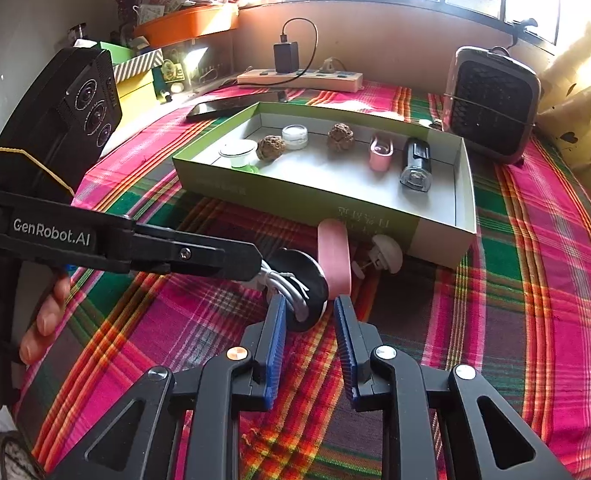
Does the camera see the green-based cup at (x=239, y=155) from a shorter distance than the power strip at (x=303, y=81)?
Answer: Yes.
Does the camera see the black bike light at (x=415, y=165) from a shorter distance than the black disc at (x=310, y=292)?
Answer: No.
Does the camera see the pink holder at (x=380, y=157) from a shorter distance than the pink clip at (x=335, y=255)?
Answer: No.
